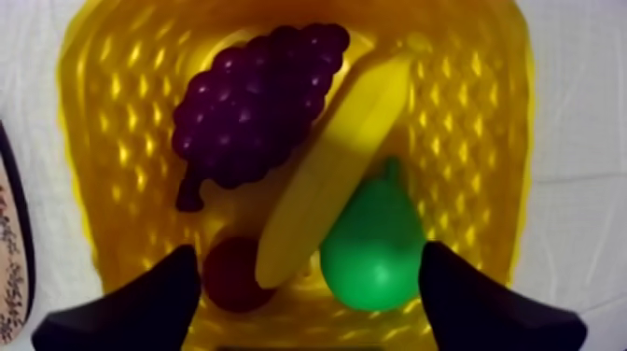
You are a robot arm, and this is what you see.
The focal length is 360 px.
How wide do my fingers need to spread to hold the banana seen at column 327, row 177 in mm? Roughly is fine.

32

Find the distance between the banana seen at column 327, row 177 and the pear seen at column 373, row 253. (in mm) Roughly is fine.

47

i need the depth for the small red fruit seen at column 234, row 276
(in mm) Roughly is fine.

199

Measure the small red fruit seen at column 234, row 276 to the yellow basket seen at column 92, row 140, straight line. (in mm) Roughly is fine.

116

